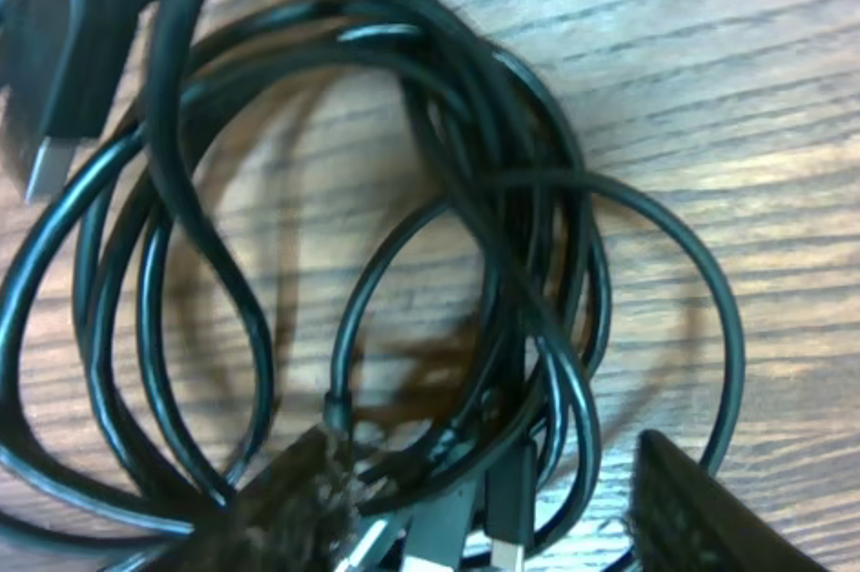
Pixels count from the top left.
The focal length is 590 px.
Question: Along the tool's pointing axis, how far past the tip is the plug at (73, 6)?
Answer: 0.6 centimeters

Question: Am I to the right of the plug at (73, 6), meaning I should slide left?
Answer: yes

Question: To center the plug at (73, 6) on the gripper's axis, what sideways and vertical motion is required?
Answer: 5.3 centimeters left, then 6.7 centimeters up

